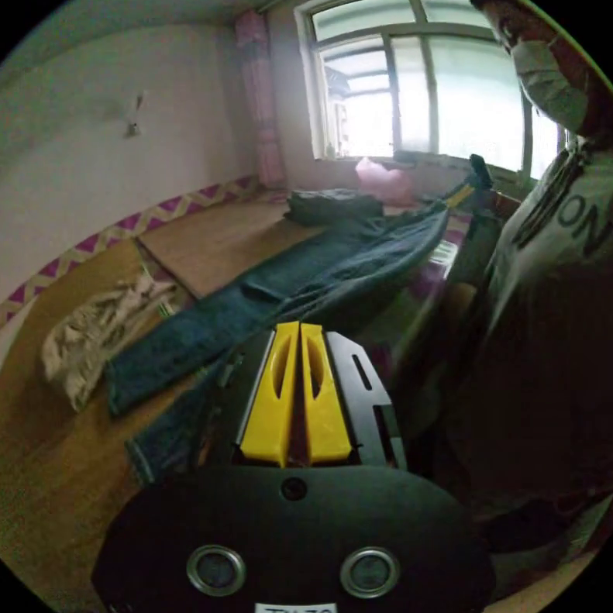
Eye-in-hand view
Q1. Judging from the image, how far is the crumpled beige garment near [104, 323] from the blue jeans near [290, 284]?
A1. About 53.1 cm, straight-line.

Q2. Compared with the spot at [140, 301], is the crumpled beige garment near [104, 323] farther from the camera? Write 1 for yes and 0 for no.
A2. 0

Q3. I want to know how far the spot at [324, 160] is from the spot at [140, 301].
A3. About 185.6 cm.

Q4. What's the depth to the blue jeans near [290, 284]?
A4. 62.3 cm or so.

